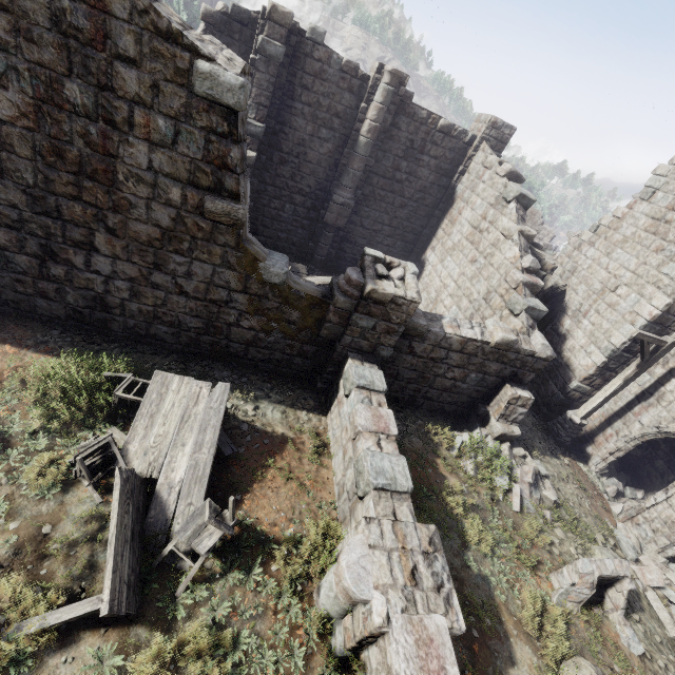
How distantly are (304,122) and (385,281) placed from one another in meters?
9.55

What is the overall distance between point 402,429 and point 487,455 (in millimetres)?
2286

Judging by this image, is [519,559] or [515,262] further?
[515,262]

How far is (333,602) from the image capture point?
4.70 metres

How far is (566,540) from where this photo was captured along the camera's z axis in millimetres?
8180

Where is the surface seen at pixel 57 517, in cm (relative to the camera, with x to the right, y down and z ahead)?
(-396, 254, 477)

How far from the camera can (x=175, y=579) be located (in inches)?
185

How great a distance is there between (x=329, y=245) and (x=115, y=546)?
14.1m

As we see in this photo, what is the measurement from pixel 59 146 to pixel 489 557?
11.0 metres

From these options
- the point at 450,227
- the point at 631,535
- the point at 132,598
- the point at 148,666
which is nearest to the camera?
the point at 148,666

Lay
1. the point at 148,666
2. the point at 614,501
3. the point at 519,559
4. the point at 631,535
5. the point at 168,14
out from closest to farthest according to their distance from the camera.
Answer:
the point at 148,666
the point at 168,14
the point at 519,559
the point at 631,535
the point at 614,501

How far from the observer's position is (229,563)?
16.6 feet

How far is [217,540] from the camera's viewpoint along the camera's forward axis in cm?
480

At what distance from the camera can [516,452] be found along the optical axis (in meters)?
9.84

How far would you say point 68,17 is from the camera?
4.66 m

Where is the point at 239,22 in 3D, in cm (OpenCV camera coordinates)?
(-334, -1079, 1156)

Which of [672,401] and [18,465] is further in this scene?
[672,401]

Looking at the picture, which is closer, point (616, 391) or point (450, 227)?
point (616, 391)

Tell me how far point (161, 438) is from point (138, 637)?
260cm

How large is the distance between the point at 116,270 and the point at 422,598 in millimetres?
7823

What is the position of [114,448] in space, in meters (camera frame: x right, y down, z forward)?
(-3.58, 1.79, 5.42)

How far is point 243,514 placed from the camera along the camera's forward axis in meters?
5.70

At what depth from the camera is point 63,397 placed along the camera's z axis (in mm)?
6223
